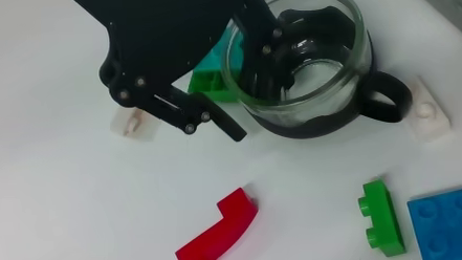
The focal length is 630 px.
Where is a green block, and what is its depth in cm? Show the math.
Location: (383, 236)
Endpoints: (369, 183), (389, 256)
Size in pixels = sqrt((389 - 369)^2 + (256 - 183)^2) = 76 px
Physical size: about 3.4 cm
Distance from the camera = focal length * physical size / size in pixels = 630 * 3.4 / 76 = 28.2 cm
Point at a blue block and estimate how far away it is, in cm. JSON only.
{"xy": [452, 222], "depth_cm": 28.2}
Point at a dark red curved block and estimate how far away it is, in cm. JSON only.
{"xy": [202, 252], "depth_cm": 32.3}
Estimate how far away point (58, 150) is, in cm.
42.4
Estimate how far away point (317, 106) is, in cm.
31.4
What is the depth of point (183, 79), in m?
0.409
